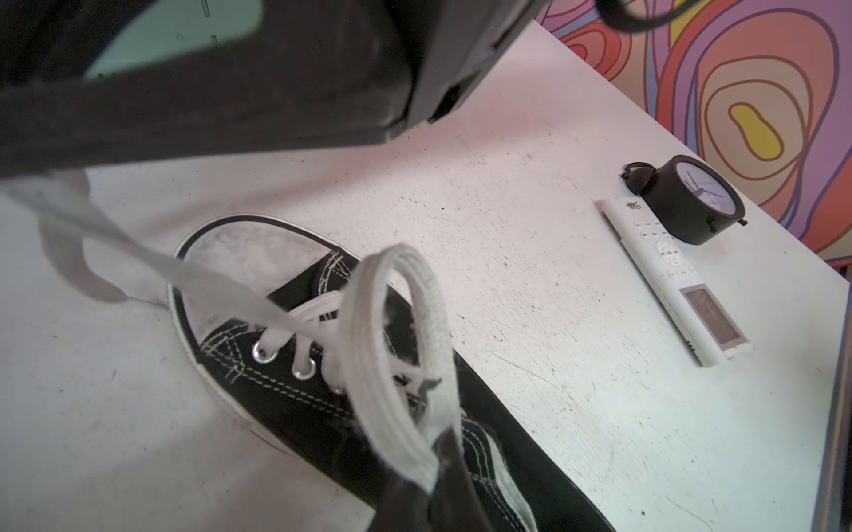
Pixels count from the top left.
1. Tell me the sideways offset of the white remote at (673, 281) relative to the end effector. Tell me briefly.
20.5 cm to the right, more or less.
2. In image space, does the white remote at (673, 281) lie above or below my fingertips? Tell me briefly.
The white remote at (673, 281) appears above the fingertips in the picture.
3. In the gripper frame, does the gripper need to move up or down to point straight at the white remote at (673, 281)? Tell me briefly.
Shift down.
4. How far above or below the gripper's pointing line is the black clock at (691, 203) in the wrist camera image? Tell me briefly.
Approximately 0.5 cm up.
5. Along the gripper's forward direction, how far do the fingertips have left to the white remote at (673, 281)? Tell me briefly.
15.2 cm or so.
